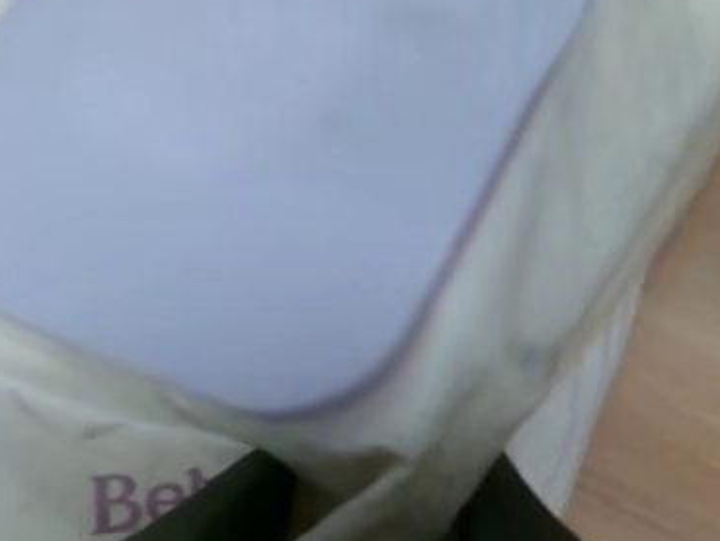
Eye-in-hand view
Distance of the point at (539, 272) from the lens? Round it. -> ~5 inches
Checking: how far is the point at (471, 196) from the point at (65, 487)? Round it. -> ~3 inches
Give the depth of the point at (65, 487) relative to the camera. Round it. -> ~5 inches
What distance is the point at (652, 442) from the camera at? Round it. -> ~5 inches
The point at (471, 196) — depth? Round it. -> ~5 inches
Quick sanity check: the point at (14, 301) more than 3 inches out from the camera? Reply YES or NO. -> YES
